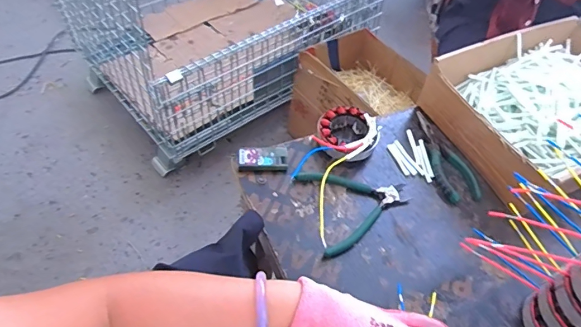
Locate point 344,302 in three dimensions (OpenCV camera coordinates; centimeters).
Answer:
(5.2, 13.1, 40.1)

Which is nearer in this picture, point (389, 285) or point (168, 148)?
point (389, 285)

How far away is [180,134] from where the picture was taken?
1140 mm

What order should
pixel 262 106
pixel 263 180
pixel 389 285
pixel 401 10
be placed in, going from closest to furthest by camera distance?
pixel 389 285, pixel 263 180, pixel 262 106, pixel 401 10

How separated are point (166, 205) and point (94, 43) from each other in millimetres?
566

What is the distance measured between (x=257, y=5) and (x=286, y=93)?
1.679ft

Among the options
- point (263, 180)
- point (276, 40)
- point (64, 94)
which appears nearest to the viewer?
point (263, 180)

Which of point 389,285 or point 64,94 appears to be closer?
point 389,285

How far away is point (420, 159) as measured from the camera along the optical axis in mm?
610

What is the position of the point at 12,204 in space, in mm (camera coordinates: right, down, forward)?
(-763, 113, 1162)

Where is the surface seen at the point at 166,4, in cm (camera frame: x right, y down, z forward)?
(-44.4, -56.9, 152.1)

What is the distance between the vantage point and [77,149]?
1297 mm

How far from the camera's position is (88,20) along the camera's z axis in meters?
1.24

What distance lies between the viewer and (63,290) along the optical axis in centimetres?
35.6

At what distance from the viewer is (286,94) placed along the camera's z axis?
1279 mm

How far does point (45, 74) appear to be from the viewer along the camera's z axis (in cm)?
148.9

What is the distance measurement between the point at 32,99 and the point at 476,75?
1393 millimetres

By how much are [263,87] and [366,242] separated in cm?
76.5

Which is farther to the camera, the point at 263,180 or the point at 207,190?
the point at 207,190

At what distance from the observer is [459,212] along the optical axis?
0.57m

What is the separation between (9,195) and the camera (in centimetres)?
118.9

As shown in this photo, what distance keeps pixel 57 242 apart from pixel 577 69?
1.20 meters

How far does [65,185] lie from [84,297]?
983 mm
